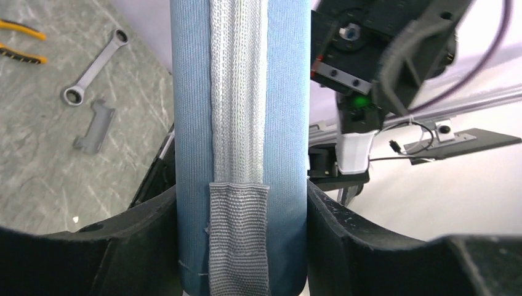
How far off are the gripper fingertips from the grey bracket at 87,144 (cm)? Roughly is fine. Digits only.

44

